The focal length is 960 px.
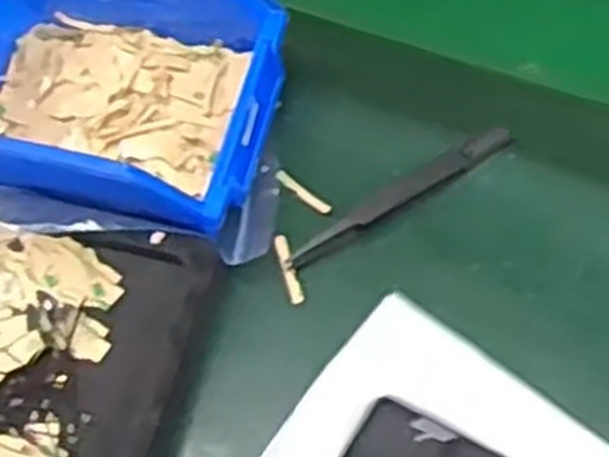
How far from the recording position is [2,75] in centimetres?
47.5

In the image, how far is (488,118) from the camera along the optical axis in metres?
0.43

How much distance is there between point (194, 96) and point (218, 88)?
1.1 centimetres

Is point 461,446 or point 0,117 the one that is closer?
point 461,446

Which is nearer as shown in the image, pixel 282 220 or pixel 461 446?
pixel 461 446

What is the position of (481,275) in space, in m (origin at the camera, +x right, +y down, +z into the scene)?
(0.073, 0.019, 0.394)

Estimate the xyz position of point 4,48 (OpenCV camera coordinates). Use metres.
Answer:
(-0.146, -0.088, 0.472)

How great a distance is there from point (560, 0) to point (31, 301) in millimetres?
283

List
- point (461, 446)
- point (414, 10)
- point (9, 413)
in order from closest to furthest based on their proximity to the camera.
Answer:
point (461, 446) → point (9, 413) → point (414, 10)

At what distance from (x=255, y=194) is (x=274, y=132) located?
1.16 inches

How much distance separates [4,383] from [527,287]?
0.697 ft

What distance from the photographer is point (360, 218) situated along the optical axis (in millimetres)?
407

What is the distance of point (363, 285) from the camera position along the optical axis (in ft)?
1.32

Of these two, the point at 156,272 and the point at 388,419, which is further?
the point at 156,272

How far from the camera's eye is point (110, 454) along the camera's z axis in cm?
37.1

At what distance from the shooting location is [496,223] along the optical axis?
400 millimetres

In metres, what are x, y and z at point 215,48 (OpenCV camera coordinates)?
(-0.042, -0.086, 0.453)

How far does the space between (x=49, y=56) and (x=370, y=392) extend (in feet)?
0.76

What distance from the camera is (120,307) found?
1.352 feet

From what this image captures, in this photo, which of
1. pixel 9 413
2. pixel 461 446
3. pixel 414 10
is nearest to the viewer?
pixel 461 446

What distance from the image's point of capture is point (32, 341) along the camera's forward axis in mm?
400

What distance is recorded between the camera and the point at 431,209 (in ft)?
1.33

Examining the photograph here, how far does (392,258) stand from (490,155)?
6.3 cm
